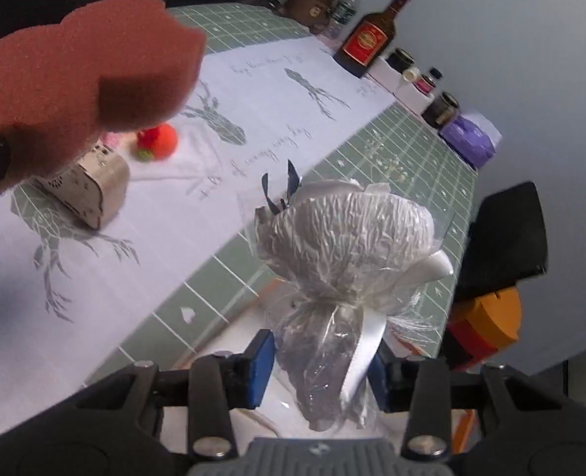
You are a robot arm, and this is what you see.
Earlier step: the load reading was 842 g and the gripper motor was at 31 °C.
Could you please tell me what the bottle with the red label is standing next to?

Some small jars

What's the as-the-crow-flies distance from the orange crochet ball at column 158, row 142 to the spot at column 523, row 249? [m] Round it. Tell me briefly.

0.63 metres or so.

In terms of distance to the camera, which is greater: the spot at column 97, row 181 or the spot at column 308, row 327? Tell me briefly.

Farther: the spot at column 97, row 181

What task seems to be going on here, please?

The gripper seems to be handling a clear plastic bag over a table.

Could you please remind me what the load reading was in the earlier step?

The load reading was 842 g.

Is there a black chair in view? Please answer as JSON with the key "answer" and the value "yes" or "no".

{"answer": "yes"}

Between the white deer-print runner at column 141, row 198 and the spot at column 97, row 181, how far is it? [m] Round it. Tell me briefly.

About 0.10 metres.

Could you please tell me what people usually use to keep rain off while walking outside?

An umbrella

